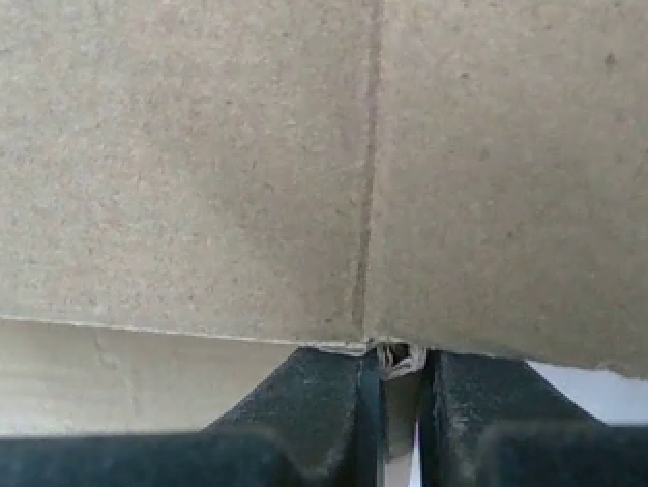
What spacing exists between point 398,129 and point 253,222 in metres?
0.02

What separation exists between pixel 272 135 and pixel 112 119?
0.054 ft

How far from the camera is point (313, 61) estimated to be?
8.1cm

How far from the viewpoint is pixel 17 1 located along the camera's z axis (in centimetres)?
8.2

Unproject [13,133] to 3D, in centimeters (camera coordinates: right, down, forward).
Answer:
(-3.2, -1.2, 8.8)

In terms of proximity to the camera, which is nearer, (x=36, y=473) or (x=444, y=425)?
(x=36, y=473)

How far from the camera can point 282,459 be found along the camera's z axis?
40 millimetres

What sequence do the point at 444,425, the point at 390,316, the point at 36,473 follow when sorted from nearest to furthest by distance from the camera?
1. the point at 36,473
2. the point at 444,425
3. the point at 390,316

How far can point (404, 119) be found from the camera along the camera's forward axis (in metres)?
0.08

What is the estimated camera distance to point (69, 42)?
0.08 metres

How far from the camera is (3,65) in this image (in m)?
0.09

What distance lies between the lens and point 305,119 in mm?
83

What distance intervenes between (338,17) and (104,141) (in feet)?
0.09

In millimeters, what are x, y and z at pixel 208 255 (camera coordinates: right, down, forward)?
(-12, 1, 91)

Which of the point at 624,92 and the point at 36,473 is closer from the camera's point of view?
the point at 36,473

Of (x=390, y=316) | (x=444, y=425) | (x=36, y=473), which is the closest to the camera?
(x=36, y=473)

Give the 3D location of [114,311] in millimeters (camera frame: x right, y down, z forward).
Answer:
(-24, 8, 97)

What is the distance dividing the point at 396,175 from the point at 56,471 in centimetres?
5.5

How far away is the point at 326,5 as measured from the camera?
0.08m

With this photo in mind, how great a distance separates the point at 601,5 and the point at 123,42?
48mm

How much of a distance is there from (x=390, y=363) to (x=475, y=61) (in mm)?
40

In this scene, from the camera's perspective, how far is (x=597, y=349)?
93 millimetres
